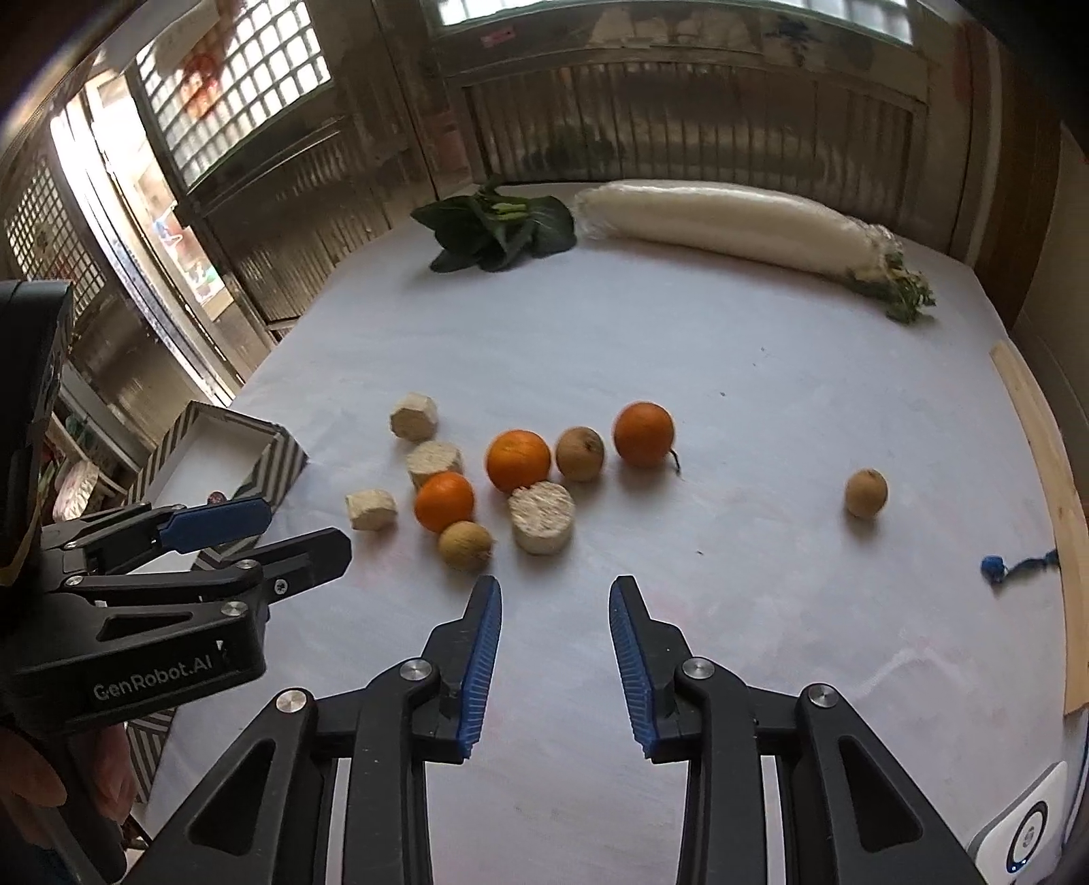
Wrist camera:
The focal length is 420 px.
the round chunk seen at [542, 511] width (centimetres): 2.8
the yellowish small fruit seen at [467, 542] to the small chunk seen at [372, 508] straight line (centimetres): 6.0
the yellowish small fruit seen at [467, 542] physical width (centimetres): 2.5
